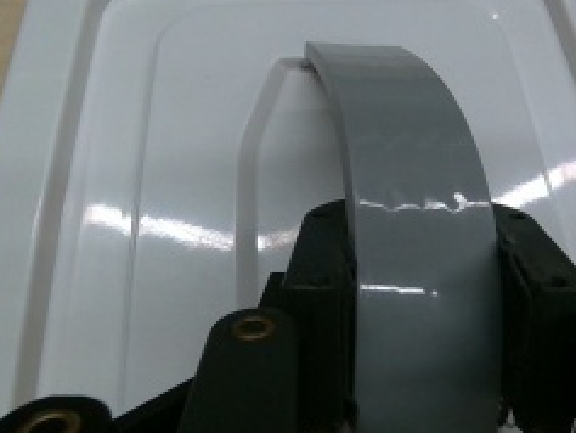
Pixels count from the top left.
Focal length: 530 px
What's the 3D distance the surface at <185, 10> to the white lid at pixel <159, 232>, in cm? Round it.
7

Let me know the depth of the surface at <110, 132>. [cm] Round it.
14

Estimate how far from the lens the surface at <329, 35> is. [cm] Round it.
15

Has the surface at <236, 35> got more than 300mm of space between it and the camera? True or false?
False

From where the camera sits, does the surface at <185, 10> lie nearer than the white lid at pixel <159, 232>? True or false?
False

